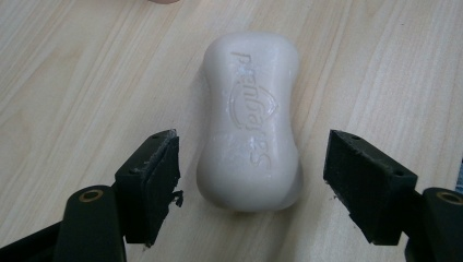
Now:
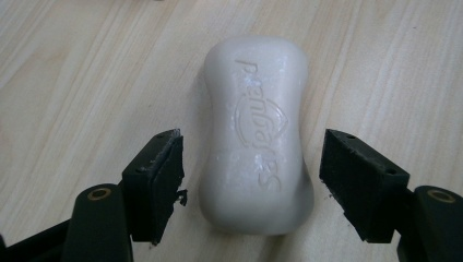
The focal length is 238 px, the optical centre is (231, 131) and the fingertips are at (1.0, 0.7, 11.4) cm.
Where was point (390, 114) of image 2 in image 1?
[379, 104]
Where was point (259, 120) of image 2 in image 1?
[252, 104]
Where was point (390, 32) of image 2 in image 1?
[379, 28]
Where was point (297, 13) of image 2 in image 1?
[291, 13]
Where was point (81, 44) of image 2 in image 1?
[94, 43]
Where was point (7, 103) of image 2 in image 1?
[27, 96]
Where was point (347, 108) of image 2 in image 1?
[338, 99]
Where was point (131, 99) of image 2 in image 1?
[138, 92]
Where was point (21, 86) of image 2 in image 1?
[40, 82]
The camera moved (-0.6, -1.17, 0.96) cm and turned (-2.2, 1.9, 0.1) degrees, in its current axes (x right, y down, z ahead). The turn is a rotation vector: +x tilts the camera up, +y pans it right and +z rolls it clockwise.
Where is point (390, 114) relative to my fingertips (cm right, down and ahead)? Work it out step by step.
Match in image 1: (379, 104)
Lens distortion: small
With the camera's turn undone = (379, 104) rotated by (2.2, -1.9, -0.1) degrees = (369, 95)
Shift in x = 369 - 390 = -21 px
Pixels from centre = 369 - 231 = 138 px
Depth = (focal length × move right - pixels from centre × move ahead) / shift = (238 × (-0.6) - 138 × 0.96) / (-21) = (-142.8 - 132.48) / (-21) = -275.28 / (-21) = 13.1 cm
Right of the camera = (x - centre x) × depth / focal length = (390 - 231) × 13.1 / 238 = 8.8 cm
Down from the camera = (y - centre y) × depth / focal length = (114 - 131) × 13.1 / 238 = -0.9 cm
Offset = (right, down, depth) - fingertips = (8.8, -0.9, 13.1) - (1.0, 0.7, 11.4) = (7.8, -1.6, 1.7) cm
Between the fingers? no
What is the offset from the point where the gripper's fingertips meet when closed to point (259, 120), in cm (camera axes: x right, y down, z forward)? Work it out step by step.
Match in image 1: (252, 104)
Lens distortion: small
With the camera's turn undone = (252, 104) rotated by (2.2, -1.9, -0.1) degrees = (244, 95)
Shift in y = 95 - 120 = -25 px
Pixels from centre = 95 - 131 = -36 px
Depth = (focal length × move down - pixels from centre × move ahead) / shift = (238 × (-1.17) - (-36) × 0.96) / (-25) = (-278.46 - (-34.56)) / (-25) = -243.9 / (-25) = 9.8 cm
Right of the camera = (x - centre x) × depth / focal length = (259 - 231) × 9.8 / 238 = 1.2 cm
Down from the camera = (y - centre y) × depth / focal length = (120 - 131) × 9.8 / 238 = -0.5 cm
Offset = (right, down, depth) - fingertips = (1.2, -0.5, 9.8) - (1.0, 0.7, 11.4) = (0.2, -1.2, -1.6) cm
Between the fingers? maybe
